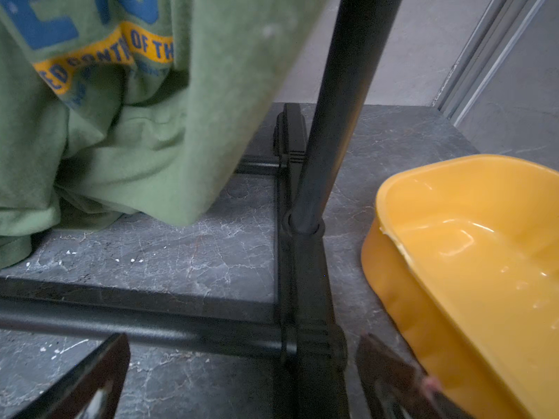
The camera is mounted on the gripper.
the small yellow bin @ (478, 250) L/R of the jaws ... right
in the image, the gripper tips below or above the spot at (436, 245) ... below
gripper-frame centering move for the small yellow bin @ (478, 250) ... right: 8.1 in and down: 1.4 in
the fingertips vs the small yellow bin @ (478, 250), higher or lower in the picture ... lower
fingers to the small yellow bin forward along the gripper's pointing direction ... 4.3 in
